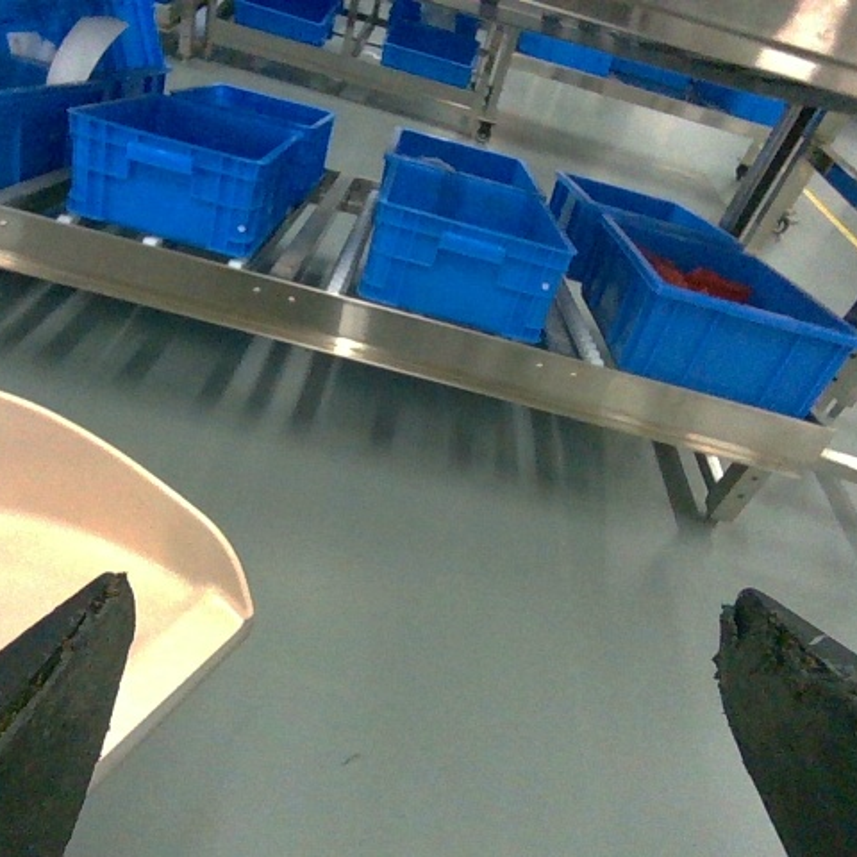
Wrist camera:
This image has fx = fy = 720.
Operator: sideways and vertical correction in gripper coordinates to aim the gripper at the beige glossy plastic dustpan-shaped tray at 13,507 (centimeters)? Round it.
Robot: left: 15, down: 9
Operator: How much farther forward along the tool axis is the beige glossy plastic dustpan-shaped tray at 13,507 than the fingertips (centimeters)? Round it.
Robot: 15
